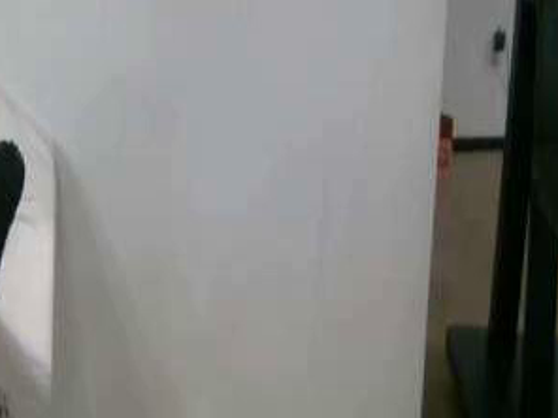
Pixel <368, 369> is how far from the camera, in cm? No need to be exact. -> 66 centimetres
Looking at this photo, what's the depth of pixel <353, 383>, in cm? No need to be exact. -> 66 centimetres
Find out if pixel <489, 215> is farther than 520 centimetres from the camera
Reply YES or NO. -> NO
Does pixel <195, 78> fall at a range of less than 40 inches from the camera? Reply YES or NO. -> YES
